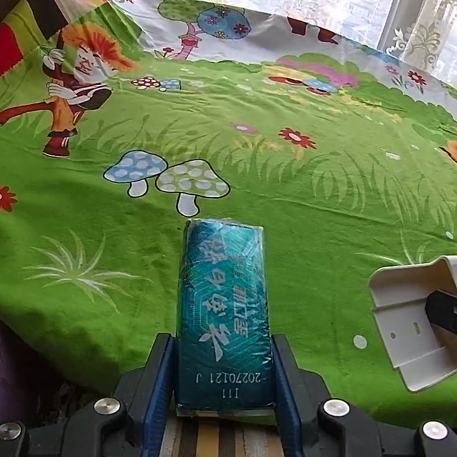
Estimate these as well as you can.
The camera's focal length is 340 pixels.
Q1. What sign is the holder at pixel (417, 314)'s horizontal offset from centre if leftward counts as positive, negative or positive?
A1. negative

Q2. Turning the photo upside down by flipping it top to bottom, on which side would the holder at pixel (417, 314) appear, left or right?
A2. right

